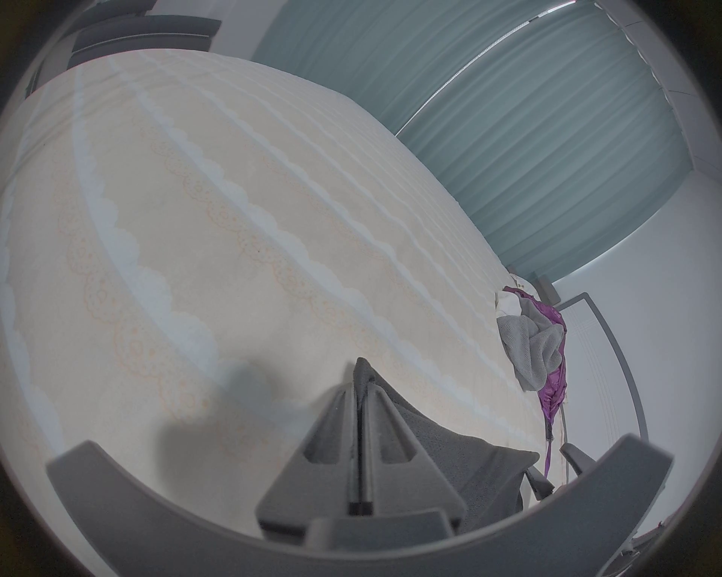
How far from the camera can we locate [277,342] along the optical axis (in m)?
0.087

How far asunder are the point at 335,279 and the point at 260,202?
0.246 ft

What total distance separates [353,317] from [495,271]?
71.9 centimetres

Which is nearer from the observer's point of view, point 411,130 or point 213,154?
point 213,154

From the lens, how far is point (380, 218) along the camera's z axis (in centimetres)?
21.3

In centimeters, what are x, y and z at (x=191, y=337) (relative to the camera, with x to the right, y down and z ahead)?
(-6.9, 2.0, 6.3)

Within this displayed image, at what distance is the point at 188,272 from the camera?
0.237ft

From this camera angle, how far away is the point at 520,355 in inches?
11.41

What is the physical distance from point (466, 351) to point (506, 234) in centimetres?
151.3

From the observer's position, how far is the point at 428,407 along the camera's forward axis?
124 millimetres

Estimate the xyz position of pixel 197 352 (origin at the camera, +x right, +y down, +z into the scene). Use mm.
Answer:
(-66, 26, 63)

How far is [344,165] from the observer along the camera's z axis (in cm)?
23.1

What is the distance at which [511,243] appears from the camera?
49.62 inches

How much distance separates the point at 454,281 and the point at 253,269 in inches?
10.28

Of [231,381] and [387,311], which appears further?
[387,311]

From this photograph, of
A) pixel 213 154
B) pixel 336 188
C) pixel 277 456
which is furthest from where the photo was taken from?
pixel 336 188

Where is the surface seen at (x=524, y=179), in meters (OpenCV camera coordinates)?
(1.102, -0.738, 0.957)

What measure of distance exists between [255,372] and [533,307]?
56.5cm

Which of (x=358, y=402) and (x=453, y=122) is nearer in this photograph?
(x=358, y=402)

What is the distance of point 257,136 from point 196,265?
159 mm

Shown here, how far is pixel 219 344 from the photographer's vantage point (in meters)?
0.070

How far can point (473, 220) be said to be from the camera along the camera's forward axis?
4.189 feet

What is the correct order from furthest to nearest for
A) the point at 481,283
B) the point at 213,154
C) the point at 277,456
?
the point at 481,283 → the point at 213,154 → the point at 277,456
